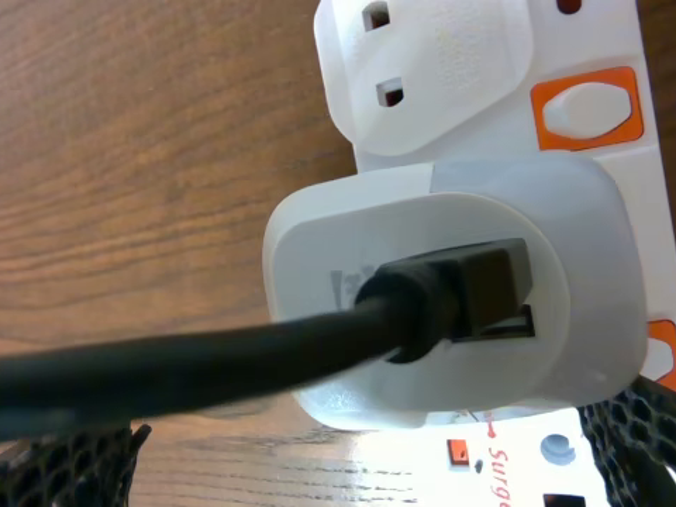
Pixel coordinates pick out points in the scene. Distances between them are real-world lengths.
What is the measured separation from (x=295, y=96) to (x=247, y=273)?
63mm

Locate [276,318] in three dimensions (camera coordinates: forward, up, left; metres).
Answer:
(0.094, -0.013, 0.013)

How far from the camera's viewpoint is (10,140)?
20.9 cm

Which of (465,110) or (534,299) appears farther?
(465,110)

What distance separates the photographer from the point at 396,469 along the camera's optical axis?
14.7 centimetres

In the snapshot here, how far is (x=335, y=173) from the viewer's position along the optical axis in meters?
0.14

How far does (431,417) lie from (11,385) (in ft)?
0.22

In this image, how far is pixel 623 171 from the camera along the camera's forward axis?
0.10m

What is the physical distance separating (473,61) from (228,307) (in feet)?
0.38

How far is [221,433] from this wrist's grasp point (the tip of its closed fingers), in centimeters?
9.8

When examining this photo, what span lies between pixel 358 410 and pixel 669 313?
2.77 inches

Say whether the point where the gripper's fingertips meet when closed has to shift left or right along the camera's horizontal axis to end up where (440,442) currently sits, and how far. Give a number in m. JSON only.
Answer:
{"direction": "right", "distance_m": 0.025}

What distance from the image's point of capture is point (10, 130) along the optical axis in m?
0.21

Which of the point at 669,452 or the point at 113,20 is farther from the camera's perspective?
the point at 113,20

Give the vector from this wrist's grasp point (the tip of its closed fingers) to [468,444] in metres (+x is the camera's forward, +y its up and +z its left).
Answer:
(0.017, -0.012, -0.032)

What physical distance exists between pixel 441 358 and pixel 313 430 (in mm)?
95

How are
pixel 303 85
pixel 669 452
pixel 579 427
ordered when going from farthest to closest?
pixel 303 85, pixel 579 427, pixel 669 452

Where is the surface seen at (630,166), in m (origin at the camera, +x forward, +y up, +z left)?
(0.095, 0.018, -0.062)

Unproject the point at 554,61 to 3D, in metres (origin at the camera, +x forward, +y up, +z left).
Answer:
(0.095, 0.040, -0.045)

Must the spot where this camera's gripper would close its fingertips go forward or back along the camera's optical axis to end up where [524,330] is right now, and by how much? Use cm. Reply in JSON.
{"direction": "back", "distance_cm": 2.3}

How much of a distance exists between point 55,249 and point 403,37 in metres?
0.18

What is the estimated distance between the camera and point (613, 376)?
0.07 m

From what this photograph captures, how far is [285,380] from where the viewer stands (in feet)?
0.10

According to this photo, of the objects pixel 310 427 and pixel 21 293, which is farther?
pixel 21 293

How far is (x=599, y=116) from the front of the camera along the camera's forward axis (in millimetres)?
95

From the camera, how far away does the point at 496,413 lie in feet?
0.26

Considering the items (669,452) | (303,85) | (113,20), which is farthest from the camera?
(113,20)
